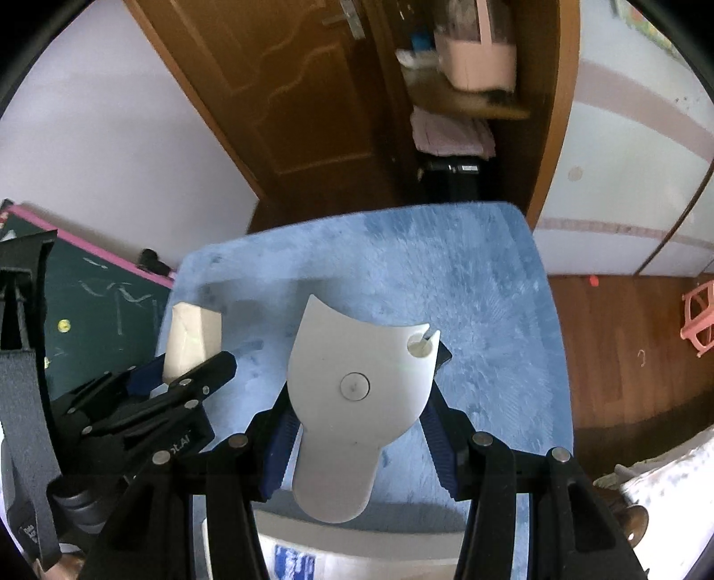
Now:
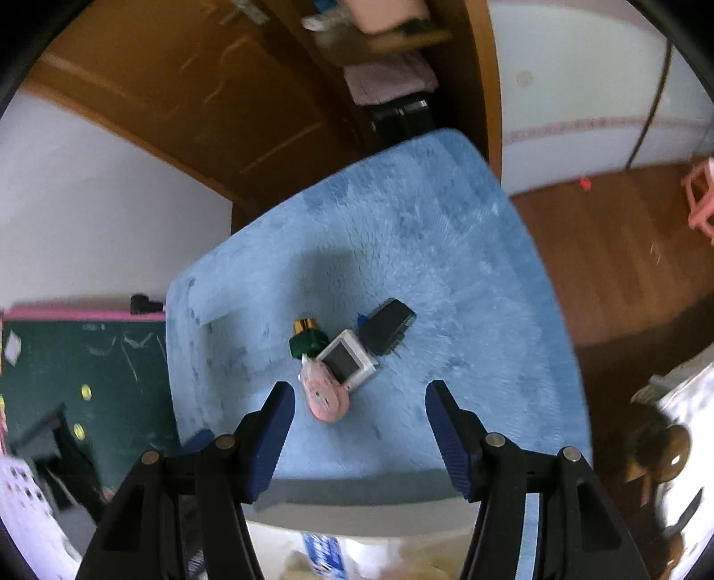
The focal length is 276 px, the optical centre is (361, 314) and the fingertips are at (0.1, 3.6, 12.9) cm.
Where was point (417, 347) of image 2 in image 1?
[445, 388]
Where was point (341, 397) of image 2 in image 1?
[367, 416]
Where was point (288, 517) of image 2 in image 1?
[270, 526]
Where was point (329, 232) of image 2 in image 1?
[382, 259]
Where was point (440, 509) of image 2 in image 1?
[427, 542]
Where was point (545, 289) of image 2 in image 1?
[562, 365]
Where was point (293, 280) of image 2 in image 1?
[334, 292]
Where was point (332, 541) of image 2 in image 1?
[308, 558]
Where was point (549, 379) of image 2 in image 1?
[550, 440]
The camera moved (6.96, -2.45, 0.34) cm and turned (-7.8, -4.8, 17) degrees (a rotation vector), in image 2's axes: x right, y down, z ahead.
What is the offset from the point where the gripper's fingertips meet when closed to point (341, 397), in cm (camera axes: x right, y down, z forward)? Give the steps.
In image 1: (367, 416)
Lens distortion: small
With the camera's turn undone = (367, 416) rotated by (7.8, 4.8, -17) degrees = (413, 367)
Disparity in x = 413 - 341 = 72 px
Pixels from centre = 413 - 361 = 52 px
Depth = (focal length * move right - pixels from centre * move ahead) / disparity = (276 * 6.96 - 52 * 0.34) / 72 = (1920.96 - 17.68) / 72 = 1903.28 / 72 = 26.4 cm
Right of the camera ~ -2.0 cm
Down from the camera ~ 8.2 cm
From the fingertips = (right, down, depth) - fingertips = (-2.0, 8.2, 26.4) - (0.1, 3.6, 12.9) = (-2.1, 4.6, 13.5) cm
Between the fingers? no
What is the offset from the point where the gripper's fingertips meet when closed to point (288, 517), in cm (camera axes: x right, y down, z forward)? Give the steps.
In image 1: (270, 526)
Lens distortion: too large to triangulate
Estimated depth ~ 25.7 cm
Right of the camera ~ -8.7 cm
Down from the camera ~ 24.3 cm
From the fingertips = (right, down, depth) - fingertips = (-8.7, 24.3, 25.7) - (0.1, 3.6, 12.9) = (-8.8, 20.7, 12.8) cm
Between the fingers? no
